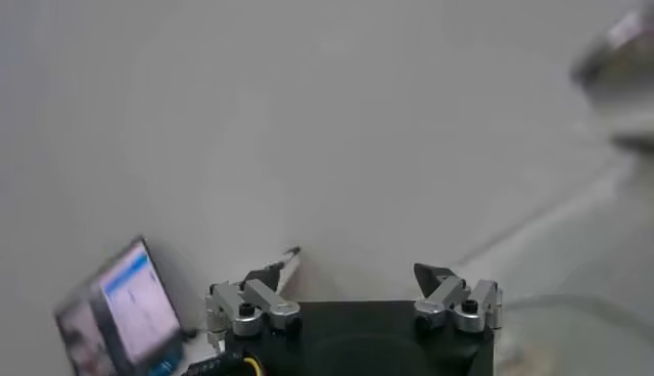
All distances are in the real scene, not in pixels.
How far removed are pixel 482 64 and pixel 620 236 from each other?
1.086 feet

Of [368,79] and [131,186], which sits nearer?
[368,79]

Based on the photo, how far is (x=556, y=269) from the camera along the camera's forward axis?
0.458m

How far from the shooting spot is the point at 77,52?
2.313 feet

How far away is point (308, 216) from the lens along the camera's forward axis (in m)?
0.687

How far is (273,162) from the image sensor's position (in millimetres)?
677

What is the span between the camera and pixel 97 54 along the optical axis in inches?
27.47

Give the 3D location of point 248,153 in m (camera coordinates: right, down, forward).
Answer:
(-0.166, -0.076, 0.682)

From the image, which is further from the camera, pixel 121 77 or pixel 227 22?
pixel 121 77

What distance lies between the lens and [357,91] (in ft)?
2.032

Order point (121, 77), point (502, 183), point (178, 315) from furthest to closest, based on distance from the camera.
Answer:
point (178, 315), point (121, 77), point (502, 183)

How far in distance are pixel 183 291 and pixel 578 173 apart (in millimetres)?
847

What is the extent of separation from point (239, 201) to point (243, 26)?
0.344 metres

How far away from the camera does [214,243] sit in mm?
741

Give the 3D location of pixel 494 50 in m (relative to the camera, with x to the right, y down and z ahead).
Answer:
(0.278, -0.239, 0.566)

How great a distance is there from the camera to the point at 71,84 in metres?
0.722

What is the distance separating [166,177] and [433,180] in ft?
1.839

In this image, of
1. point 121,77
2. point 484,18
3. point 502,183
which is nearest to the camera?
point 484,18

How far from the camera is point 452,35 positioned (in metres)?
0.572

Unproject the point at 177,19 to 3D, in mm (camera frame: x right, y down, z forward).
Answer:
(-300, -335, 652)

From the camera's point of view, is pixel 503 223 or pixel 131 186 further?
pixel 131 186

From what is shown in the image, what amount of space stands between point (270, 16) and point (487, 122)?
1.441 ft

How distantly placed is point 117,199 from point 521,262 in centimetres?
83.1
